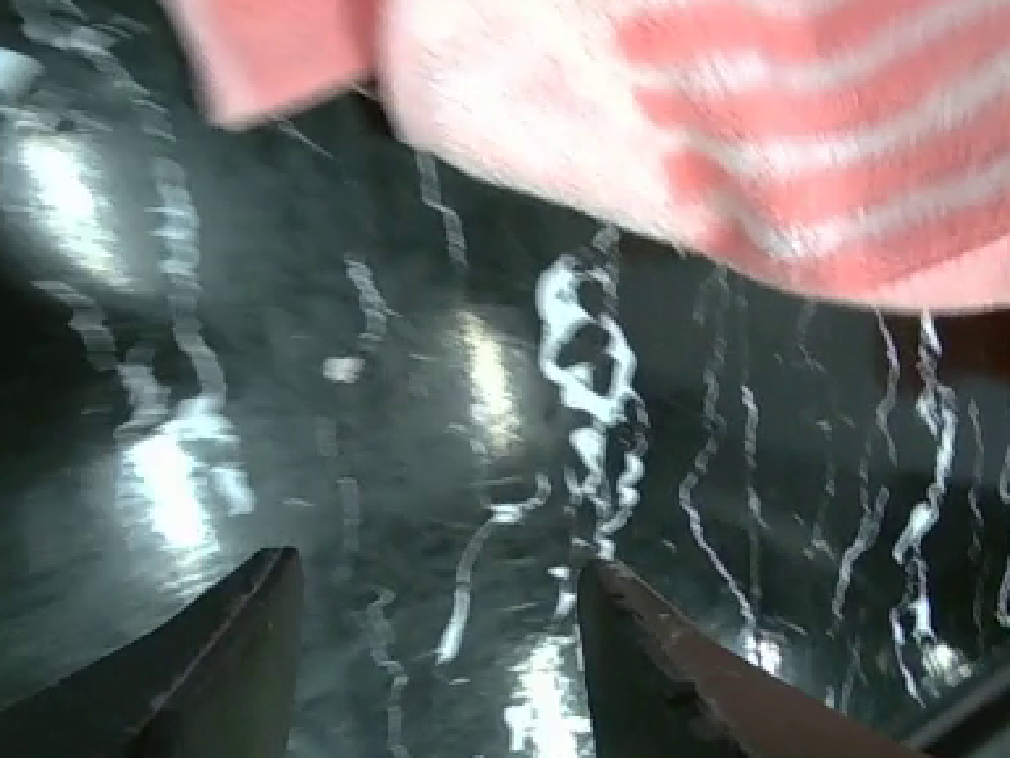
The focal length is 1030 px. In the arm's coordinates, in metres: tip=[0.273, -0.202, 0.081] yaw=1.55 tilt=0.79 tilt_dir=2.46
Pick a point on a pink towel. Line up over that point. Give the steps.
Pink towel: at (667, 1)
Going straight down, the gripper lands at: (258, 468)
Offset right in the image ~ 0.080 m
Offset up in the image ~ 0.093 m
Image right, in the arm's axes = (cos(yaw), sin(yaw)) = (cos(1.55), sin(1.55)) = (0.021, 1.000)
Image up, in the arm's axes = (-sin(yaw), cos(yaw)) = (-1.000, 0.021)
Move = offset right * image right + offset up * image up = 0.080 * (0.021, 1.000) + 0.093 * (-1.000, 0.021) = (-0.091, 0.082) m
Goal = tip + move = (0.273, -0.202) + (-0.091, 0.082) = (0.182, -0.120) m
Length of the move = sqrt((-0.091)**2 + 0.082**2) = 0.122 m
Lined up before moving (within 0.02 m)? 0.122 >= 0.02, so no
